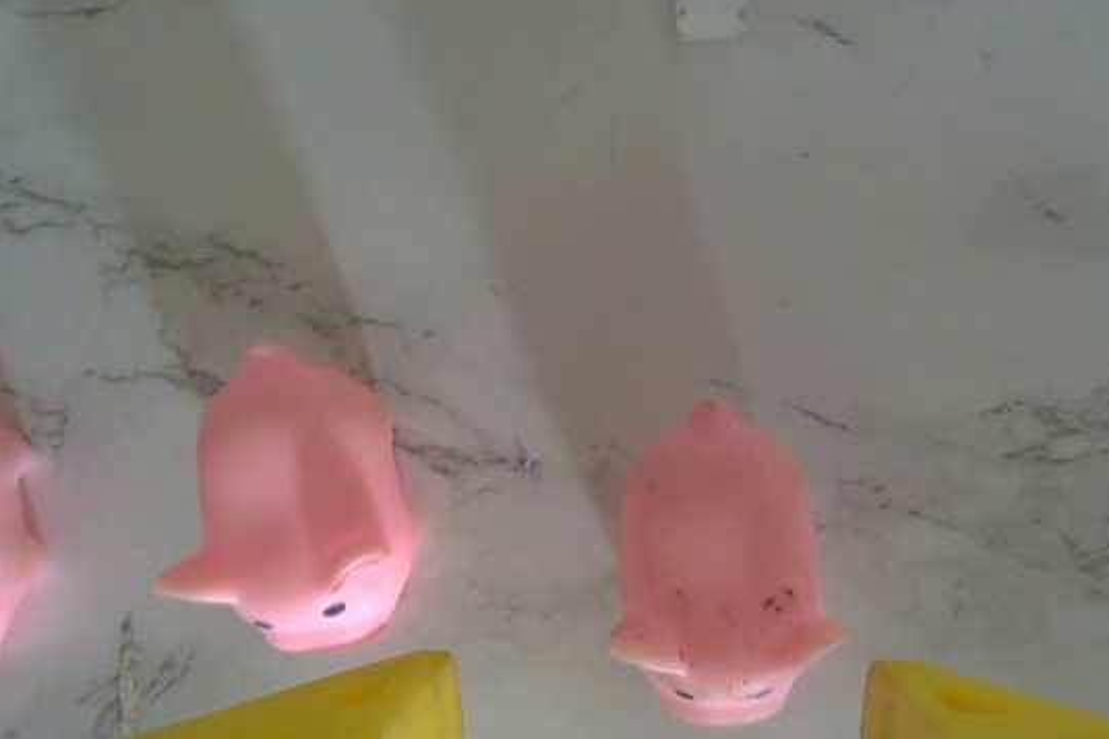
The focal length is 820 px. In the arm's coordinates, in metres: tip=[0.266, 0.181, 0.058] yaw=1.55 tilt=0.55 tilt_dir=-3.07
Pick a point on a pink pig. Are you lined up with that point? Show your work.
Pink pig: pixel (716, 566)
Going straight down, the gripper lands at: (674, 661)
Gap right in the picture ≈ 0.007 m
Gap up in the picture ≈ 0.013 m
Picture right, in the arm's axes = (cos(yaw), sin(yaw)) = (cos(1.55), sin(1.55)) = (0.021, 1.000)
Picture up, in the arm's axes = (-sin(yaw), cos(yaw)) = (-1.000, 0.021)
Move = gap right × picture right + gap up × picture up = 0.007 × (0.021, 1.000) + 0.013 × (-1.000, 0.021) = (-0.013, 0.007) m
Goal = tip + move = (0.266, 0.181) + (-0.013, 0.007) = (0.253, 0.188) m
Length of the move = √((-0.013)² + 0.007²) = 0.015 m
Lined up (within 0.02 m)? 0.015 < 0.02, so yes
